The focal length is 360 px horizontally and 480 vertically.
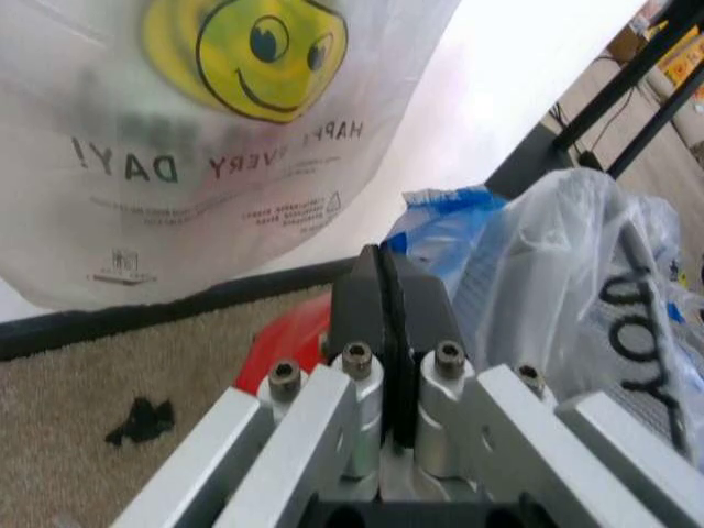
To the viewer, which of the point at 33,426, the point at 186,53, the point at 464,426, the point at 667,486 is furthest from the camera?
the point at 33,426

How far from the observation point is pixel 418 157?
471 millimetres

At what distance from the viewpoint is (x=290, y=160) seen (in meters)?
0.279

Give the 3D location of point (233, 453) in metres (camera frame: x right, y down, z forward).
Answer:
(-0.024, 0.028, 0.072)

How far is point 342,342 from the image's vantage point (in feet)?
0.326

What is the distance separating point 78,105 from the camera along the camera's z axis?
0.182 m

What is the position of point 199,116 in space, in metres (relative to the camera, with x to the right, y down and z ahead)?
(-0.090, -0.067, 0.209)

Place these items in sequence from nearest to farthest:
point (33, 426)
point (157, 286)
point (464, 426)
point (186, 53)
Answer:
point (464, 426), point (186, 53), point (157, 286), point (33, 426)

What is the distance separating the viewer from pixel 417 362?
0.319 ft

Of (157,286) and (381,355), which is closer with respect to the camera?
(381,355)

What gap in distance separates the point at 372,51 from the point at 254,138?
100 mm

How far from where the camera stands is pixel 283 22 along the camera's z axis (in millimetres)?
200

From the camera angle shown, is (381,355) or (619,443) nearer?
(619,443)

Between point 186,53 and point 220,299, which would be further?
point 220,299

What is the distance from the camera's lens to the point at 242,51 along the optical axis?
19.8 cm

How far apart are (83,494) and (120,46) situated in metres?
0.357

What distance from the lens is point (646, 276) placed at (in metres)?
0.217

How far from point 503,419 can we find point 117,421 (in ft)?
1.499

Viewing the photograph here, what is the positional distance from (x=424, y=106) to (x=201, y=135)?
0.256 metres

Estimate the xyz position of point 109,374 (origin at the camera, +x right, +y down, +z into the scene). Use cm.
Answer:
(-28.4, 9.4, 41.5)

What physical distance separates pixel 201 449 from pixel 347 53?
0.745ft

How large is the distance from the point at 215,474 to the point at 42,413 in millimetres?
436

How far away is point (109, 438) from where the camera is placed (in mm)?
389
